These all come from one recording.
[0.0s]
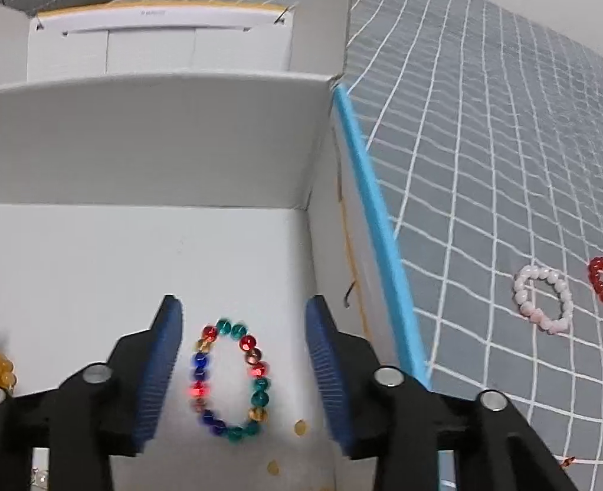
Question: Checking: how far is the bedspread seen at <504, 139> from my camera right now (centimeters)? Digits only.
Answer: 43.2

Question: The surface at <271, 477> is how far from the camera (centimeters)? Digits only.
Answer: 17.8

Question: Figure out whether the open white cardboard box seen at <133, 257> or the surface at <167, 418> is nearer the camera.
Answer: surface at <167, 418>

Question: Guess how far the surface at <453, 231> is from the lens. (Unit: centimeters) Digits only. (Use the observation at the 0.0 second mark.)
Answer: 30.6

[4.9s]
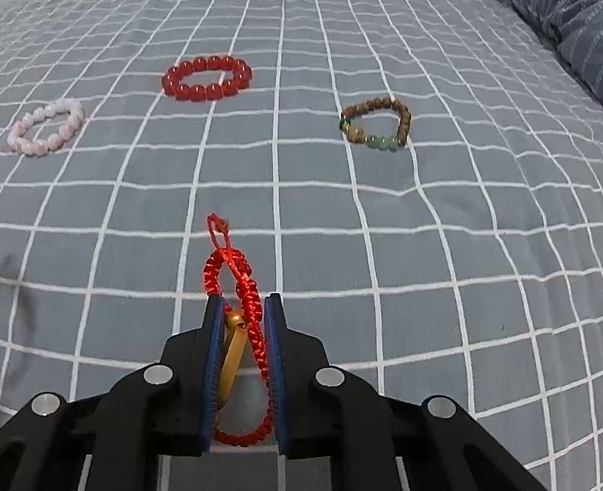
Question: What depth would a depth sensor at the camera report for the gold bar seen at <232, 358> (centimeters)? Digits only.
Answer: 11.1

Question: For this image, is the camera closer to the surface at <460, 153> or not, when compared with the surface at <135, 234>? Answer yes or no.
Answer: no

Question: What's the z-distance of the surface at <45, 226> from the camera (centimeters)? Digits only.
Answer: 18.0

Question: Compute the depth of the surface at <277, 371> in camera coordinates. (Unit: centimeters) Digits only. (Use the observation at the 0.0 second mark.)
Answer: 21.5

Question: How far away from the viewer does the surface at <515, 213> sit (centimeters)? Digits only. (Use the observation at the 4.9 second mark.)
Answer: 22.5

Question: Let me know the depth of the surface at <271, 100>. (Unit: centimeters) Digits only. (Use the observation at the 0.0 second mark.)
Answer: 20.4

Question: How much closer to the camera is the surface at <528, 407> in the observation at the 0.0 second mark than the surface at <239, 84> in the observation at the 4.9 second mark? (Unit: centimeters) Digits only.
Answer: 5.7

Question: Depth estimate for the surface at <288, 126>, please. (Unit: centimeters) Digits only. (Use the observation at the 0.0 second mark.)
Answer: 22.2

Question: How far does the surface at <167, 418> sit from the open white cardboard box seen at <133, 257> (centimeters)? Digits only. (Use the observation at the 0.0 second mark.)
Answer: 11.8

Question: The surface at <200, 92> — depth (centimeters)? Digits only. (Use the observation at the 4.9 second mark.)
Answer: 26.2

